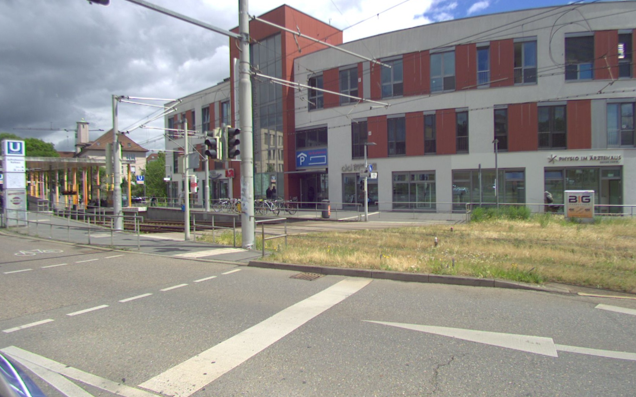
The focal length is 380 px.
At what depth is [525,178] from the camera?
23.6 m

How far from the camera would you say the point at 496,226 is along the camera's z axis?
15.6 meters

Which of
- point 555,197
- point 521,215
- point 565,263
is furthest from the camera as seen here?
point 555,197

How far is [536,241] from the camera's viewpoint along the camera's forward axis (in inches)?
425

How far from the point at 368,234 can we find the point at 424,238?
2130mm

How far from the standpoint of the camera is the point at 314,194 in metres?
37.4

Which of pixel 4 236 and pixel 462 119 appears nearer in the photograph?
pixel 4 236

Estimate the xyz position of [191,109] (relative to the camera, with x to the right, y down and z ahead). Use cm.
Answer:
(-1420, -979, 4331)

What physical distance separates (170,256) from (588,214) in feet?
56.0

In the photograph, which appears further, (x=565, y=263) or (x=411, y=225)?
(x=411, y=225)

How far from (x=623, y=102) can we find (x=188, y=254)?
26.0m

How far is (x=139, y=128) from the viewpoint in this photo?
1843 cm

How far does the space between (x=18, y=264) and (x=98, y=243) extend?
3792mm

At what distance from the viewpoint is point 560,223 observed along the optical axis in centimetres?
1621

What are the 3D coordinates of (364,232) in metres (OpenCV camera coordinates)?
(1.77, 1.25, 14.50)

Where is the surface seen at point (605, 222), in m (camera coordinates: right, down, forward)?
(11.97, 0.96, 15.81)

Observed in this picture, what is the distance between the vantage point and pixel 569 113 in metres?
22.8

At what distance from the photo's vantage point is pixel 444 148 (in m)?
25.0

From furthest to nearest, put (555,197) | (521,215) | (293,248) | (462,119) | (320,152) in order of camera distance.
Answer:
(320,152) → (462,119) → (555,197) → (521,215) → (293,248)

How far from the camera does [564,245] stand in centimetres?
1004

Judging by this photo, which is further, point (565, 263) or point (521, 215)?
point (521, 215)

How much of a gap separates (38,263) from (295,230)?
957cm

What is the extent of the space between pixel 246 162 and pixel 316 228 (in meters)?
7.20
